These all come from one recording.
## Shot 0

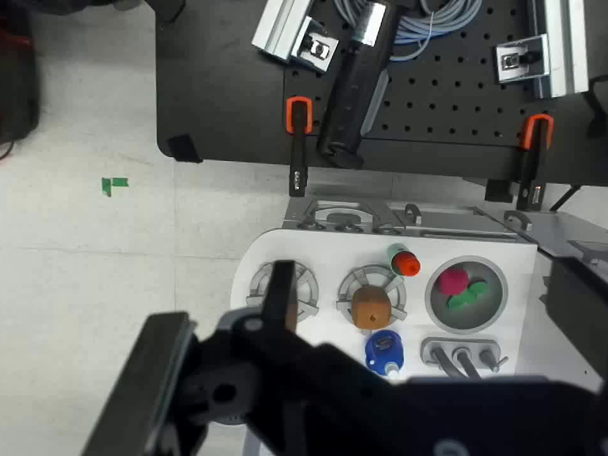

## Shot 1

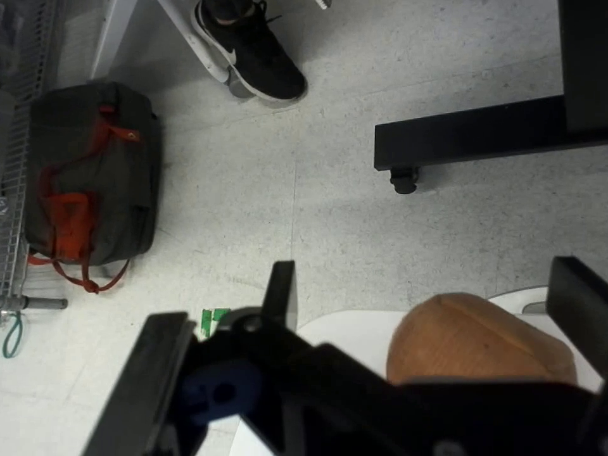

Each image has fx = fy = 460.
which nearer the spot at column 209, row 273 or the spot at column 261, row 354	spot at column 261, row 354
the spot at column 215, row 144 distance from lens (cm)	103
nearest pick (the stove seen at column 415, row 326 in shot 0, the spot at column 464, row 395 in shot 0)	spot at column 464, row 395 in shot 0
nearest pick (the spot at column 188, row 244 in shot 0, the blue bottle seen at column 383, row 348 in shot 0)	blue bottle seen at column 383, row 348 in shot 0
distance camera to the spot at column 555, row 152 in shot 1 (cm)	67
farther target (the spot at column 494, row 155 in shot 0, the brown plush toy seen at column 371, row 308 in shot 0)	brown plush toy seen at column 371, row 308 in shot 0
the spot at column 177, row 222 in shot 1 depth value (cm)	104
